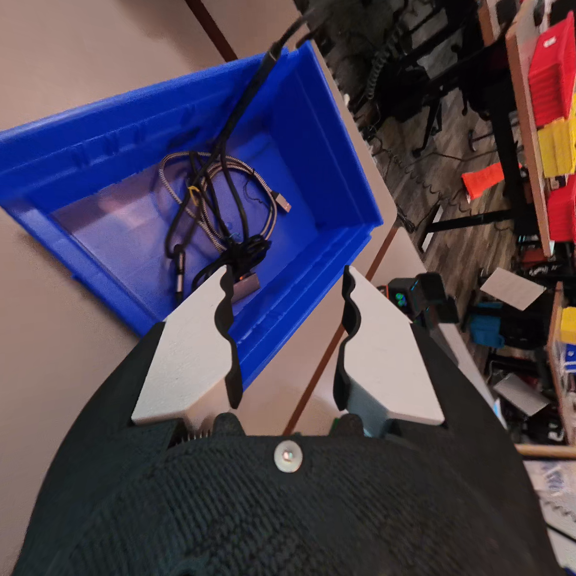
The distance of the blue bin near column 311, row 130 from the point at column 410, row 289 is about 34.2 cm.
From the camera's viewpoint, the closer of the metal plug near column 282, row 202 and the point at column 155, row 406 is the point at column 155, row 406.
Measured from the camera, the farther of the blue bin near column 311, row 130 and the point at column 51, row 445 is the blue bin near column 311, row 130.
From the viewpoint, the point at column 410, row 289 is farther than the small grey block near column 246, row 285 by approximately 18.2 cm.
